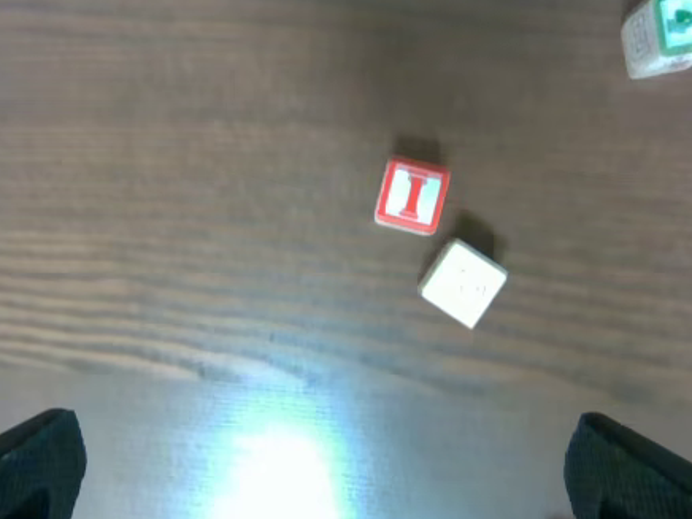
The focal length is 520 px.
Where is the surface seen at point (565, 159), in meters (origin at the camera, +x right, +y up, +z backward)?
(0.114, 0.052, -0.273)

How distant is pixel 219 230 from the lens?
11.16 inches

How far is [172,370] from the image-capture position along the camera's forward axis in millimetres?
287

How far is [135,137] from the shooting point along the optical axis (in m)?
0.284

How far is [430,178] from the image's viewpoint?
246 millimetres

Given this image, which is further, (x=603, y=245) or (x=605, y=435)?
(x=603, y=245)

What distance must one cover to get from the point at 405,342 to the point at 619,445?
199 mm

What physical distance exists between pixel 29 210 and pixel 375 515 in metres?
0.261

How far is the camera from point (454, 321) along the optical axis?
10.95 inches

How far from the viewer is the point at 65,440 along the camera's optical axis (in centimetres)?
8.9

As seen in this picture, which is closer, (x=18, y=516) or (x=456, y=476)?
(x=18, y=516)

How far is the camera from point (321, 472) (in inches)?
11.18

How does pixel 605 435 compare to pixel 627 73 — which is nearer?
pixel 605 435

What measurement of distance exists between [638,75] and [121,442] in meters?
0.342

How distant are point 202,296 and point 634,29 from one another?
0.261m

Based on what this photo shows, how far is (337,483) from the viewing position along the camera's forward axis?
0.930 feet

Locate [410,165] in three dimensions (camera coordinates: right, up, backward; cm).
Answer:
(3.0, 4.4, -24.7)

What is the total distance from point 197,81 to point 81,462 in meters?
0.235

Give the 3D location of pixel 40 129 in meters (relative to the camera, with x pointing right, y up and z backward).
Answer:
(-0.177, 0.075, -0.287)

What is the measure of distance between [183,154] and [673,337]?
27.8 cm

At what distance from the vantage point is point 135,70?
0.283 m
